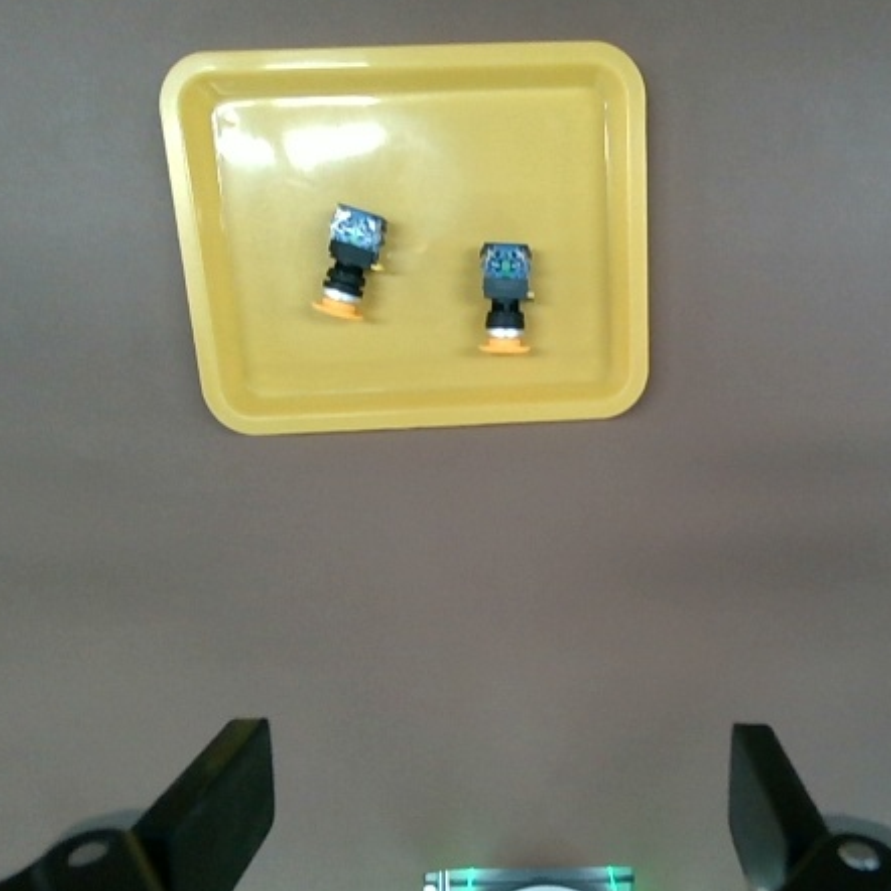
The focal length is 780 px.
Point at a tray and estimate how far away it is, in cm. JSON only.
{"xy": [468, 142], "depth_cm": 57.0}
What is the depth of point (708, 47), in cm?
56.2
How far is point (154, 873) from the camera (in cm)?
10.8
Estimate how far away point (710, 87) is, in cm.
56.9
